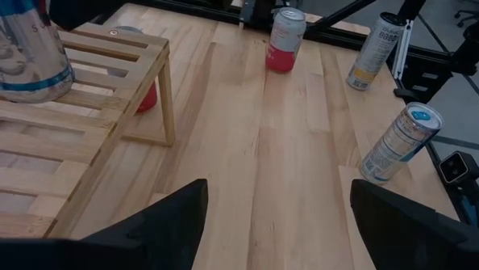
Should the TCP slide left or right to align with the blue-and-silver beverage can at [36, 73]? For the blue-and-silver beverage can at [36, 73], it's left.
